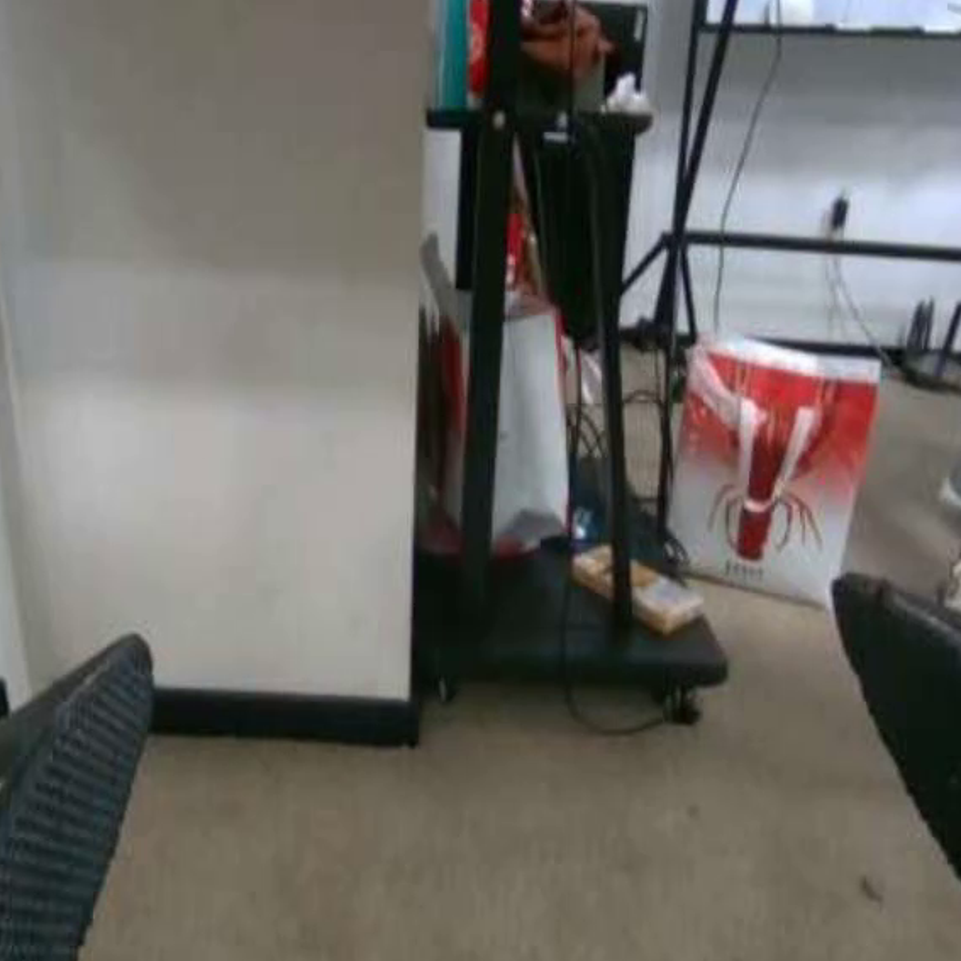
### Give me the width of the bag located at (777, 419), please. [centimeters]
28 cm

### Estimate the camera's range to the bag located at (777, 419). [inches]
52 in

